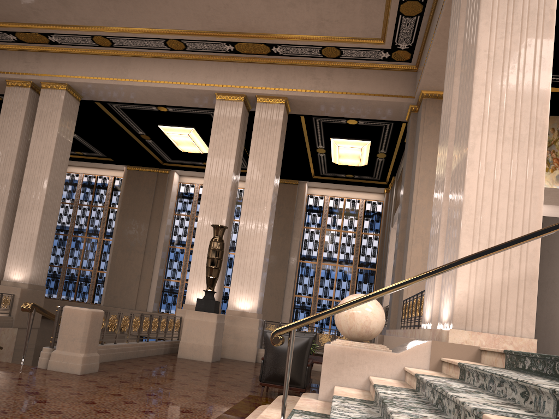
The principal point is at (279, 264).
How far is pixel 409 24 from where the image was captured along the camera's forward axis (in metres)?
9.73

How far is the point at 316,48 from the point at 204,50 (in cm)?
277

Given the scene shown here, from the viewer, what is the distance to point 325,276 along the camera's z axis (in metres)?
18.4

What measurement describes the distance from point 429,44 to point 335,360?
7557 millimetres

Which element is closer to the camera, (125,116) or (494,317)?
(494,317)

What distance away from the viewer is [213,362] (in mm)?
9490

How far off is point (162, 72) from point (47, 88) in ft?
10.5

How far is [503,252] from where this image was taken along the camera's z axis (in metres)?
4.36

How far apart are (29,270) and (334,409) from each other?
437 inches

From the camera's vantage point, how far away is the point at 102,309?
18.3 metres

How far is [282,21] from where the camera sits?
33.8ft

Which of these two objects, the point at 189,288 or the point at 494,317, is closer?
the point at 494,317

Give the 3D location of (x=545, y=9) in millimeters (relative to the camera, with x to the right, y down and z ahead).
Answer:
(2551, -2447, 4610)

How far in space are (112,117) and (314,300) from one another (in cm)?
942

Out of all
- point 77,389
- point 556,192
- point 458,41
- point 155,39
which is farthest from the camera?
point 155,39

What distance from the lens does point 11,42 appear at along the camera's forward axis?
12.5 meters

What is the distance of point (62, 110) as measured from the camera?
492 inches

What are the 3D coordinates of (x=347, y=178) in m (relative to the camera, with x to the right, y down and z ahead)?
(2.51, -3.18, 17.78)

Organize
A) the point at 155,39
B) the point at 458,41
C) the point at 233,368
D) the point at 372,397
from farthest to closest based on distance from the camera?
the point at 155,39
the point at 233,368
the point at 458,41
the point at 372,397

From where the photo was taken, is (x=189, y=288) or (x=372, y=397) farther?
(x=189, y=288)

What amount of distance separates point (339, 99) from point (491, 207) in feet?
25.5

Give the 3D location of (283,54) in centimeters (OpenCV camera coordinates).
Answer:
(10, -499, 1143)

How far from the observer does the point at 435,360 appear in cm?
428
